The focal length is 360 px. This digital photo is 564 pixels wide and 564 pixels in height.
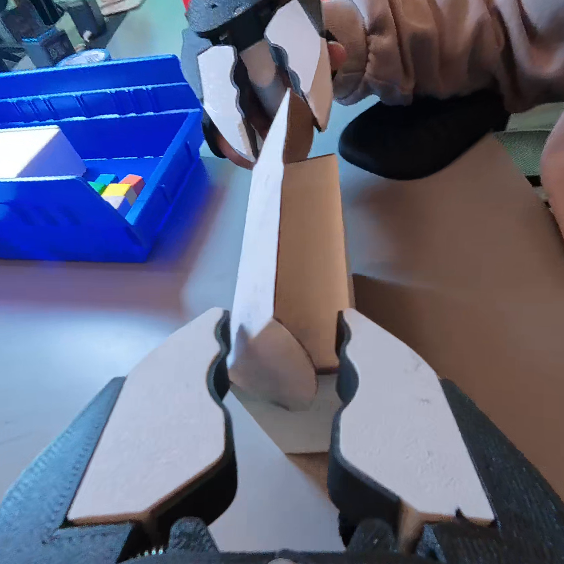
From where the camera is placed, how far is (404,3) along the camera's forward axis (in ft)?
1.245

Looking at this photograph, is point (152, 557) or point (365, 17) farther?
point (365, 17)

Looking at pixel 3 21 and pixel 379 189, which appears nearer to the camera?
pixel 379 189

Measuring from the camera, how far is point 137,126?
1.537ft

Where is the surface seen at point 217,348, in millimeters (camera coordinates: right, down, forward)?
(-19, 20, 102)

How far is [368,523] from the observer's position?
0.054 metres

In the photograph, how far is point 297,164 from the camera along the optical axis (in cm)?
19.4

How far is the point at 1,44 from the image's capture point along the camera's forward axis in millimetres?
3123

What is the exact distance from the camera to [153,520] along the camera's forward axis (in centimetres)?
5.6

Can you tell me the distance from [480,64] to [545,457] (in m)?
0.379

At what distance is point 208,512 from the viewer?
0.066 metres

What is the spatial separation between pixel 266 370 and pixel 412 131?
0.365 meters

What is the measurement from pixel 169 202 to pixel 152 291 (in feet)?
0.320

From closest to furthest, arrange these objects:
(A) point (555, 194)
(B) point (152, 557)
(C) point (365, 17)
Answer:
(B) point (152, 557) < (A) point (555, 194) < (C) point (365, 17)

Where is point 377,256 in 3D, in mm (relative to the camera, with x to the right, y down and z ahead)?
(84, -18, 321)

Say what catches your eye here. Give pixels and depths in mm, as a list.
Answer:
- black armrest (421, 142): 391 mm
- brown cardboard panel (481, 280): 288 mm
- closed white box (10, 151): 440 mm

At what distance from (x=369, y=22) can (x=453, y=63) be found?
0.097 meters

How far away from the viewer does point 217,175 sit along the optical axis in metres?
0.448
